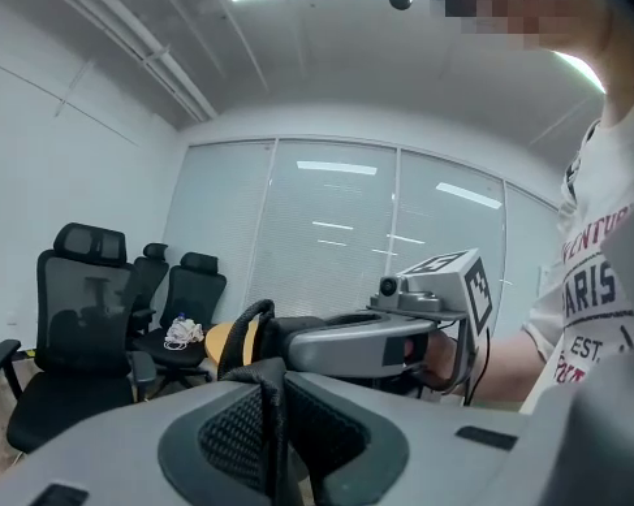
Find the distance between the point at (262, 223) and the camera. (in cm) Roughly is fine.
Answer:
167 cm.
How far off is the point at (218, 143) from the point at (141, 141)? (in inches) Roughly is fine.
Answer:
34 in.
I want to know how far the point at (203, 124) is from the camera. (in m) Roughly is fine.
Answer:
1.94 m.
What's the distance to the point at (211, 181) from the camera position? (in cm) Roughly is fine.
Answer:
179 cm.
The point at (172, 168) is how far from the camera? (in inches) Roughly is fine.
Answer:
73 in.
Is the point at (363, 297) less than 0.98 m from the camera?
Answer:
No.
